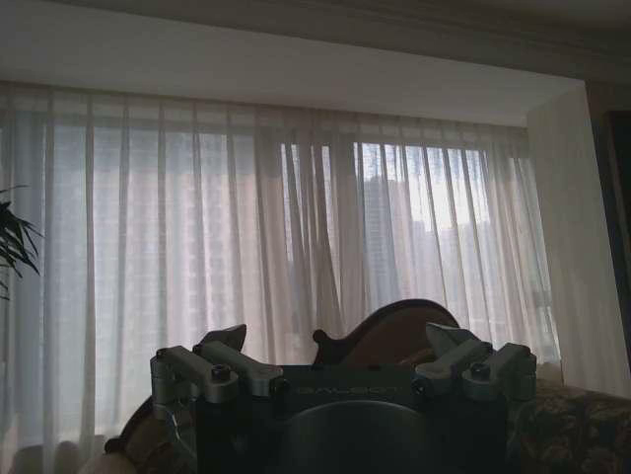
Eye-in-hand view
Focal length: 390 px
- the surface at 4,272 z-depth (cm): 199
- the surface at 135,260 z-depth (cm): 219
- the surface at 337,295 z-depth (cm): 256
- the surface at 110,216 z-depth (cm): 218
